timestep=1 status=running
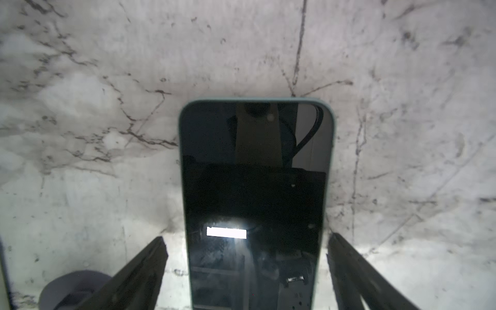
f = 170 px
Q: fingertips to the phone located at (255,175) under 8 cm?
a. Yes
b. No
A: a.
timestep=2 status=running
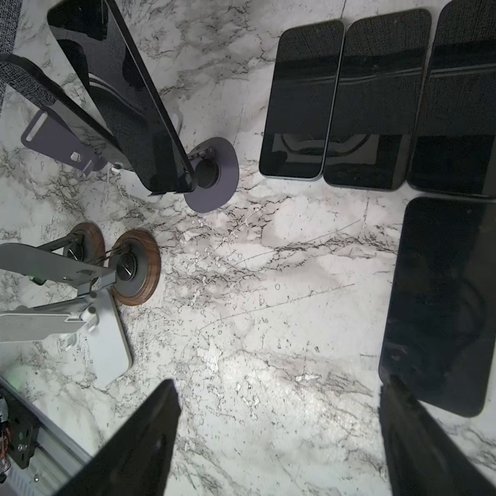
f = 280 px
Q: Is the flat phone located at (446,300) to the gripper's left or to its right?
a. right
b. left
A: a.
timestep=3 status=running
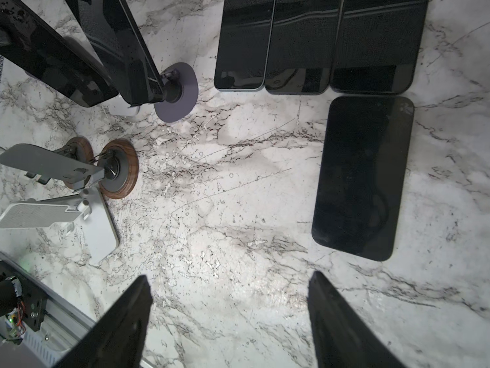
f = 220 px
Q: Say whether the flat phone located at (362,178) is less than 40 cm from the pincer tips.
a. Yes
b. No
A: a.
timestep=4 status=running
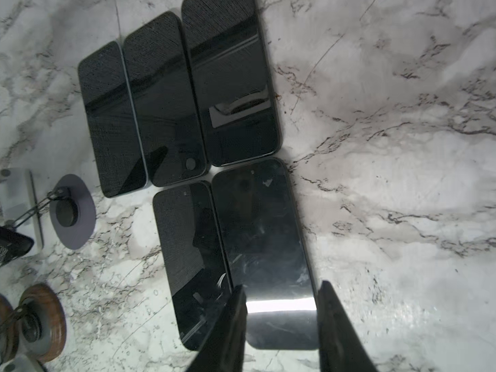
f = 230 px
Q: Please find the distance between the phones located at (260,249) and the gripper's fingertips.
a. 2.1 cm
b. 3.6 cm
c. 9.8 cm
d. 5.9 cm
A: c.
